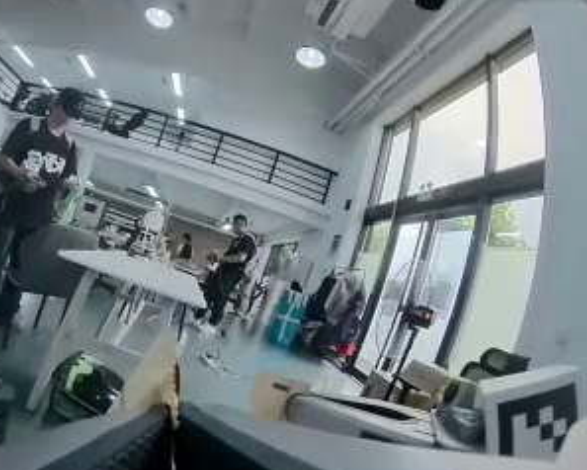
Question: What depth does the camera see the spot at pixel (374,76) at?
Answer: Maybe 510.2 centimetres.

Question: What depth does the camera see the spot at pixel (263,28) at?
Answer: About 524.7 centimetres from the camera.

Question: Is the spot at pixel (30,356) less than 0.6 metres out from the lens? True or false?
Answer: False

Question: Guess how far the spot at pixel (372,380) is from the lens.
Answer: The depth is 270.4 centimetres.

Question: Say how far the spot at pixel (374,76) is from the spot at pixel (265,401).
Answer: About 580.4 centimetres.

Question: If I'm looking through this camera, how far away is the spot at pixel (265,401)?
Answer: 22.2 centimetres, roughly.

